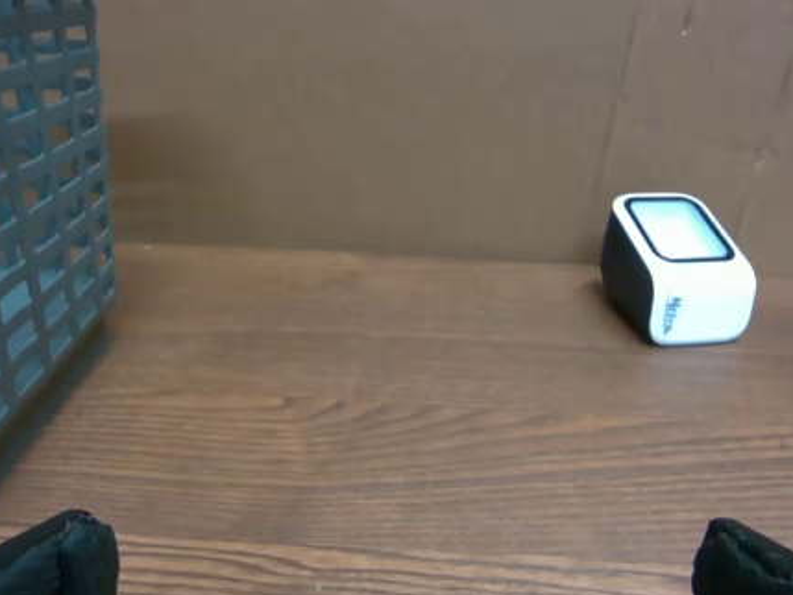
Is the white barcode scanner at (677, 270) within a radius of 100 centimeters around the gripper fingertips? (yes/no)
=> Yes
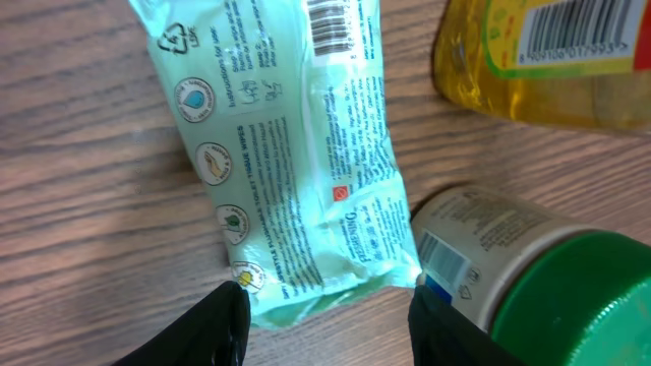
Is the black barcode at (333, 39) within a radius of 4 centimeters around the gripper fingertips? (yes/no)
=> No
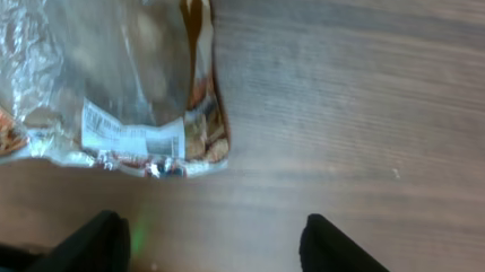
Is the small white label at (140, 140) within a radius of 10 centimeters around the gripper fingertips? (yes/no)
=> Yes
